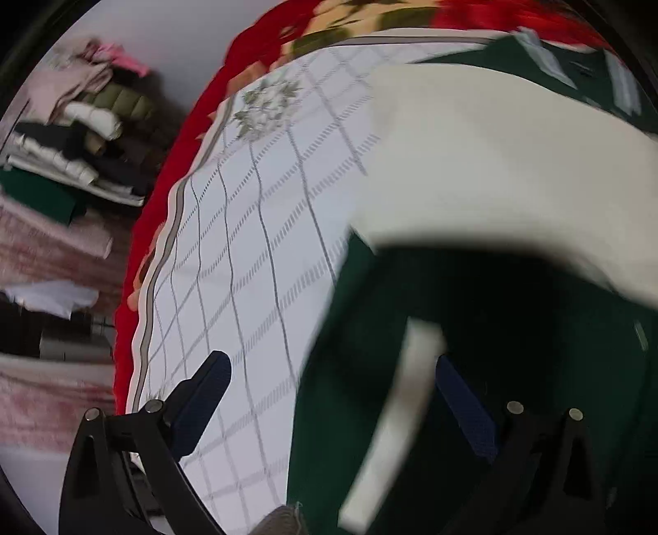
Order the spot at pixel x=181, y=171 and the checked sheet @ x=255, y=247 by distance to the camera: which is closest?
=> In this photo, of the spot at pixel x=181, y=171 and the checked sheet @ x=255, y=247, the one closer to the camera is the checked sheet @ x=255, y=247.
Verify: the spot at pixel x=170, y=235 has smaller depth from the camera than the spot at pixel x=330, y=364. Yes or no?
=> No.
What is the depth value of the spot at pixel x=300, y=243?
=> In this image, the depth of the spot at pixel x=300, y=243 is roughly 222 mm.
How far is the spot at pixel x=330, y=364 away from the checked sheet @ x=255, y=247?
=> The vector from the spot at pixel x=330, y=364 to the checked sheet @ x=255, y=247 has a length of 141 mm.
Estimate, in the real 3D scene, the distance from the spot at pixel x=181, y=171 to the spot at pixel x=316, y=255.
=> The Euclidean distance from the spot at pixel x=181, y=171 to the spot at pixel x=316, y=255 measures 348 mm.
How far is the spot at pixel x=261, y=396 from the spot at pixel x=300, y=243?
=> From the spot at pixel x=261, y=396 to the spot at pixel x=300, y=243 it is 142 mm.
